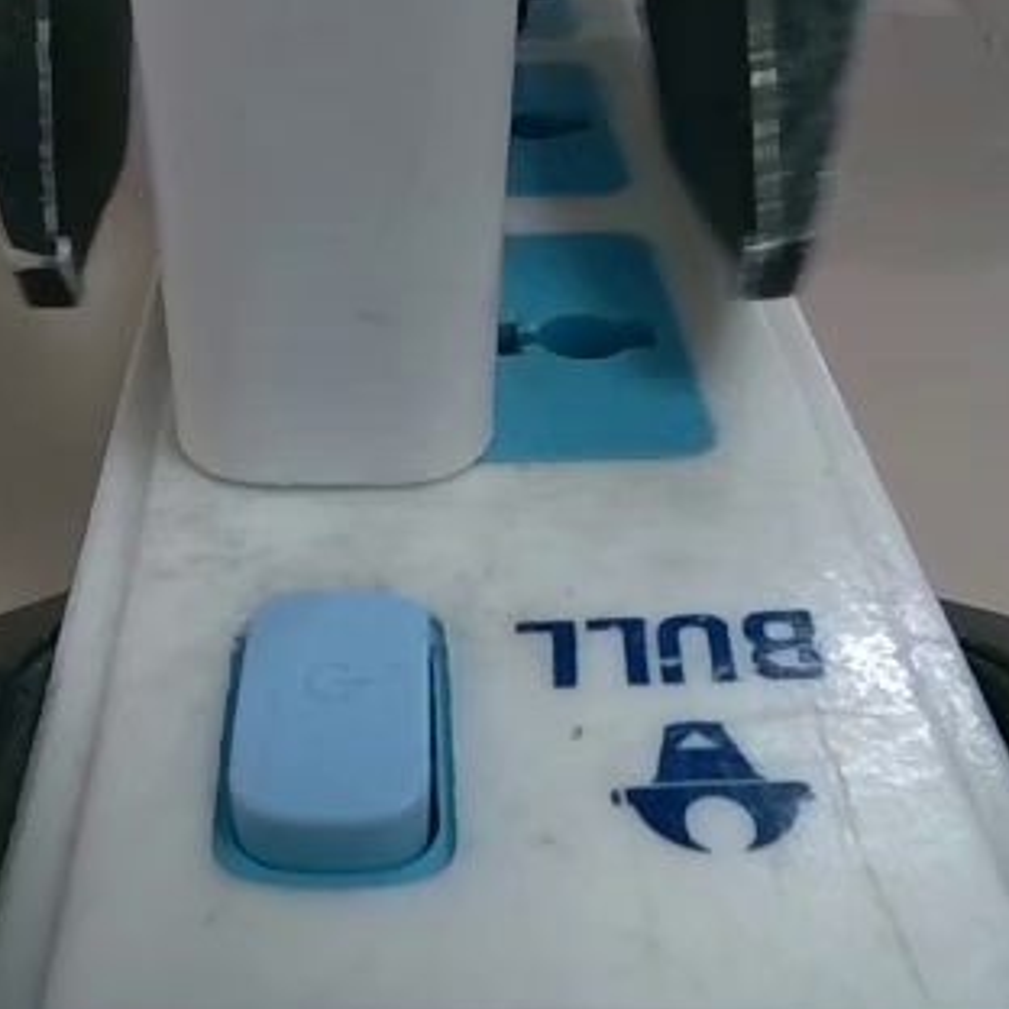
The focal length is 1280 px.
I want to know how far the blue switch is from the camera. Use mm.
67 mm
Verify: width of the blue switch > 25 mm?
No
